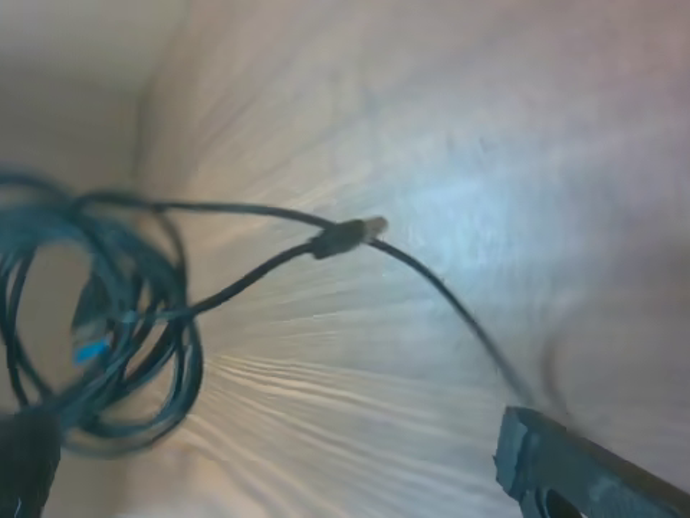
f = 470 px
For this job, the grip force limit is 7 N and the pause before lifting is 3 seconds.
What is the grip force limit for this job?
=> The grip force limit is 7 N.
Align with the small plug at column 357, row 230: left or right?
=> right
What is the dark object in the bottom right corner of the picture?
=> It is part of the gripper.
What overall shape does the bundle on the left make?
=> It makes a roughly round coil.
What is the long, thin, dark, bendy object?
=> A cable
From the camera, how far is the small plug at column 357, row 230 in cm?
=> 31.9
